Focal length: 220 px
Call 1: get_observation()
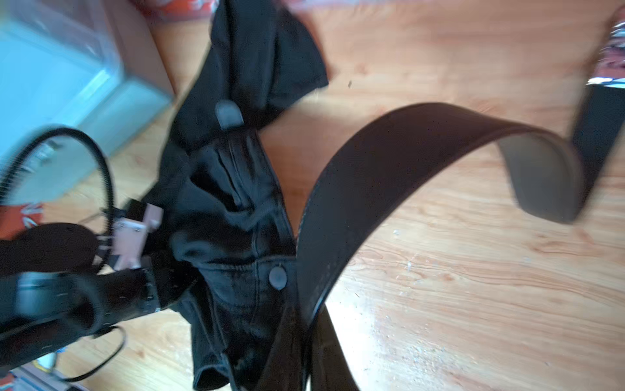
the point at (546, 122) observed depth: 24.9 cm.
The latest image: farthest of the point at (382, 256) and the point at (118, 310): The point at (382, 256).
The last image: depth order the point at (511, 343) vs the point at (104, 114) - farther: The point at (104, 114).
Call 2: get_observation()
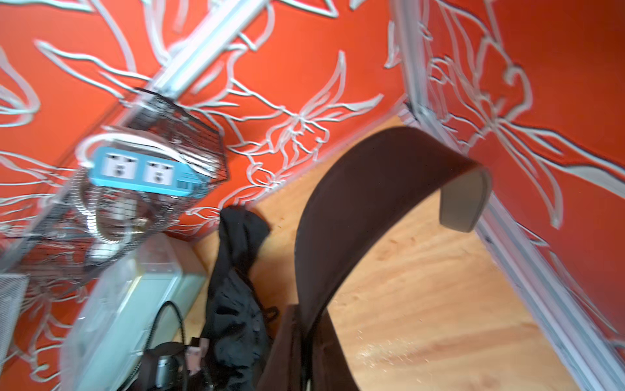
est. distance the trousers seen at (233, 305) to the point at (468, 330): 52.5 cm.
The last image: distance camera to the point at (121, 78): 36.1 cm.
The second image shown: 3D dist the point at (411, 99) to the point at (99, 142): 64.2 cm.
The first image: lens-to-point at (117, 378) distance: 44.9 cm.
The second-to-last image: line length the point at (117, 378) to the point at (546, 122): 81.5 cm.
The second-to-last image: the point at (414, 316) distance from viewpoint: 28.7 cm.
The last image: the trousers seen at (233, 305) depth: 58.9 cm.
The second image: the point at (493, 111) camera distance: 30.2 cm.
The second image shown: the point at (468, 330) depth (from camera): 37.2 cm.
